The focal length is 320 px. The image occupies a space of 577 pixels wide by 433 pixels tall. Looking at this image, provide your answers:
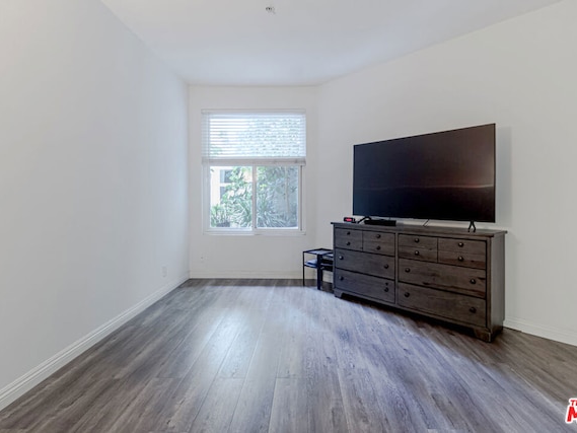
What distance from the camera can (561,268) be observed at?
2.65m

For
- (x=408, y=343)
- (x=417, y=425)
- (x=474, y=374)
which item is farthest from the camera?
(x=408, y=343)

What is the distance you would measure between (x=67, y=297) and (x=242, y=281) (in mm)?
2482

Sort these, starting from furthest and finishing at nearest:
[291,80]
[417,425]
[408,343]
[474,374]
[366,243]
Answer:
[291,80], [366,243], [408,343], [474,374], [417,425]

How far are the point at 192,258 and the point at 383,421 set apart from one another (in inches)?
145

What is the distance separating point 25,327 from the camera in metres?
1.95

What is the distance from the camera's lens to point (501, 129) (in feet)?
9.66

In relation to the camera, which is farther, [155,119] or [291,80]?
[291,80]

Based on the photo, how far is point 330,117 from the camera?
4.48m

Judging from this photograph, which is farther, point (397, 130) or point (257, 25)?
point (397, 130)

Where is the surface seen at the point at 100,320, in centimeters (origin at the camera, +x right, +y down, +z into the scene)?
(-155, 87, 269)

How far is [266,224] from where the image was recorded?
4822 mm

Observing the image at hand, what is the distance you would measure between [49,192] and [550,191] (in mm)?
3799

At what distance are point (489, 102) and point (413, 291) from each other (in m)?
1.92

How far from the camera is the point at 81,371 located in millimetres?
2179

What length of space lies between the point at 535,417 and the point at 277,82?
4.31 metres

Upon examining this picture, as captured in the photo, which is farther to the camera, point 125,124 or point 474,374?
point 125,124

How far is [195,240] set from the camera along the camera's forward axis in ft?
15.7

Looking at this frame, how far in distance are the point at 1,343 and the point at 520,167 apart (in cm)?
394

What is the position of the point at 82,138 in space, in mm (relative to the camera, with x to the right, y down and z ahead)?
(-1564, -593, 2465)

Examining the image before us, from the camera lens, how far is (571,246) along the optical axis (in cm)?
259

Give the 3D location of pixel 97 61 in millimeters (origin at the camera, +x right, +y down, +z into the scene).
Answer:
(-1555, -1266, 2646)

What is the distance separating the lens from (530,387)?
1961 mm
